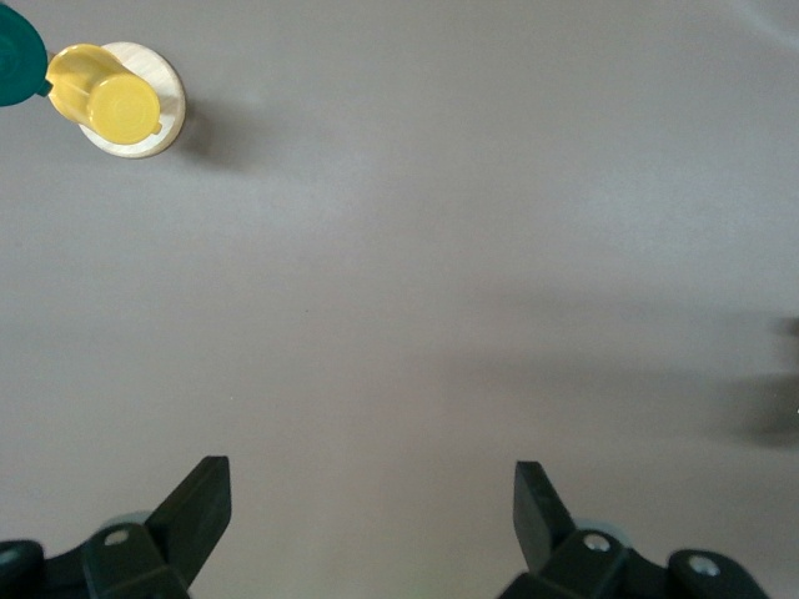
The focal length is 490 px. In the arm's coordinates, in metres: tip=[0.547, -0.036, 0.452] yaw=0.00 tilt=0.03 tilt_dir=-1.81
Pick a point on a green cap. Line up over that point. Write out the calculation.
Green cap: pixel (23, 55)
Going straight down, the gripper lands at: (398, 312)
Offset right in the picture ≈ -0.242 m
Offset up in the picture ≈ 0.214 m
Picture right, in the arm's axes = (cos(yaw), sin(yaw)) = (cos(0.00), sin(0.00)) = (1.000, 0.000)
Picture up, in the arm's axes = (-sin(yaw), cos(yaw)) = (0.000, 1.000)
Move = offset right × picture right + offset up × picture up = -0.242 × (1.000, 0.000) + 0.214 × (0.000, 1.000) = (-0.242, 0.214) m
Target = tip + move = (0.547, -0.036) + (-0.242, 0.214) = (0.305, 0.178) m
Length of the move = √((-0.242)² + 0.214²) = 0.323 m
Lined up already (within 0.02 m)? 0.323 ≥ 0.02, so no
